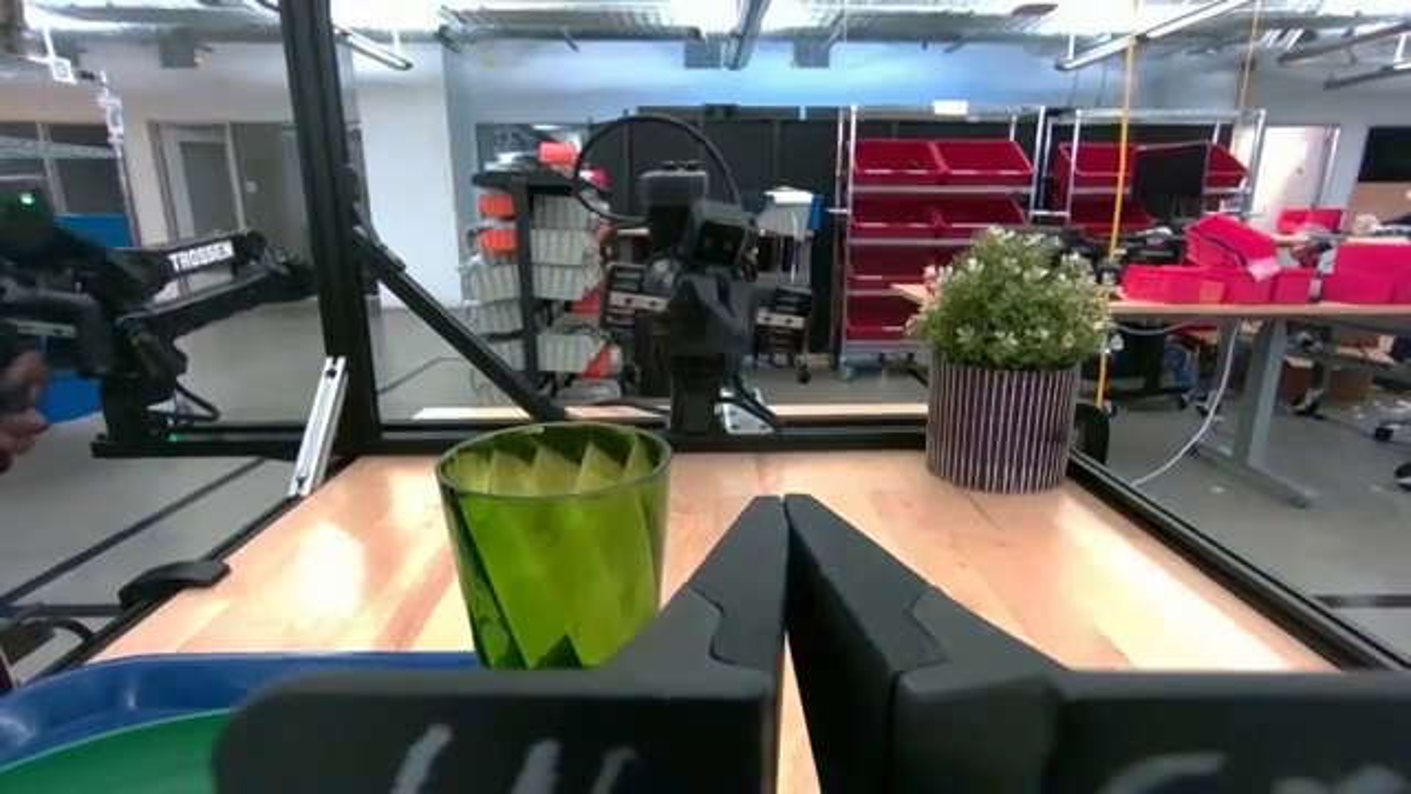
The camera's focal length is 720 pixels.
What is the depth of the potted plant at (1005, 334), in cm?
64.3
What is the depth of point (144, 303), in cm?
71.1
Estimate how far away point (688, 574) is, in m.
0.512
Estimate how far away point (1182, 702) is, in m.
0.034
